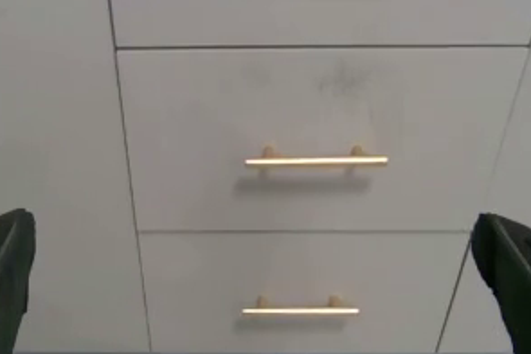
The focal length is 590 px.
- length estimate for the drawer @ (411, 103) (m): 0.396
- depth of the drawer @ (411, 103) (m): 0.598
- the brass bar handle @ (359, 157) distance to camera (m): 0.637
